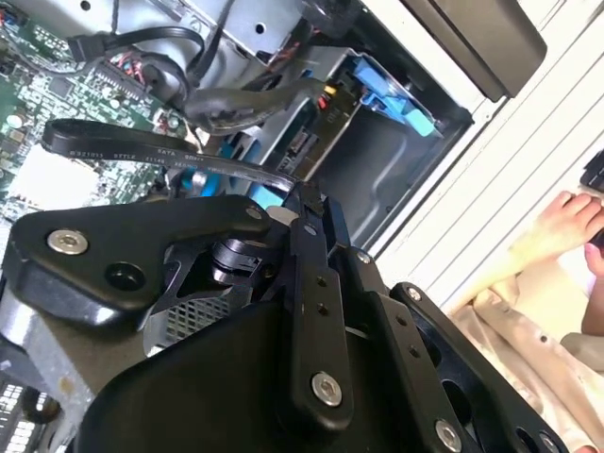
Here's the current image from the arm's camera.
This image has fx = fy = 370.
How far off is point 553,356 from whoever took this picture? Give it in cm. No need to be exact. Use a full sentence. From the viewpoint of this photo, point 553,356 is 65 cm away.
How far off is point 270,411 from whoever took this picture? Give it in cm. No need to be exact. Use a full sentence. From the viewpoint of this photo, point 270,411 is 6 cm away.
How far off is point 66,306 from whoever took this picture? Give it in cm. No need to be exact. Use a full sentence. From the viewpoint of this photo, point 66,306 is 6 cm away.
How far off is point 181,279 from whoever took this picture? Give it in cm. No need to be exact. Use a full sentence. From the viewpoint of this photo, point 181,279 is 9 cm away.
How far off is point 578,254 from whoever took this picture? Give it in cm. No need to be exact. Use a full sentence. From the viewpoint of this photo, point 578,254 is 65 cm away.
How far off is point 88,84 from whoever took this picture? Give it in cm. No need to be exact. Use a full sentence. From the viewpoint of this photo, point 88,84 is 25 cm away.
